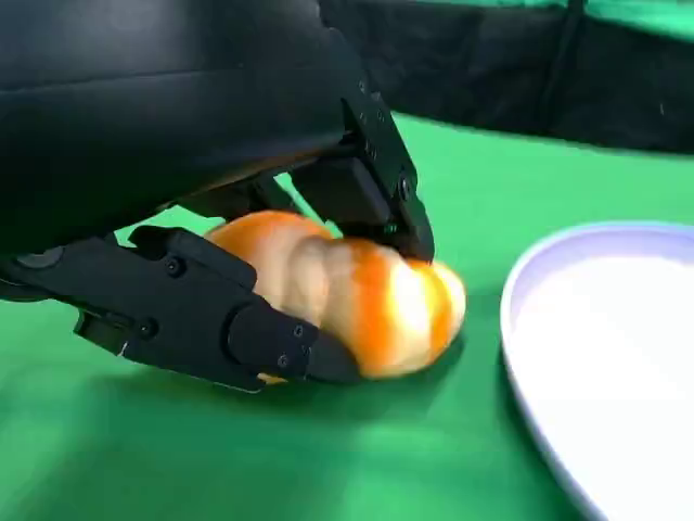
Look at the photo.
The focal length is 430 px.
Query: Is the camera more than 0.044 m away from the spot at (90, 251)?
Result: yes
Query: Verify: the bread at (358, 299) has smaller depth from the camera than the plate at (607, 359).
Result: yes
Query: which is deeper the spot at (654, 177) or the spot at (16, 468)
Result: spot at (654, 177)
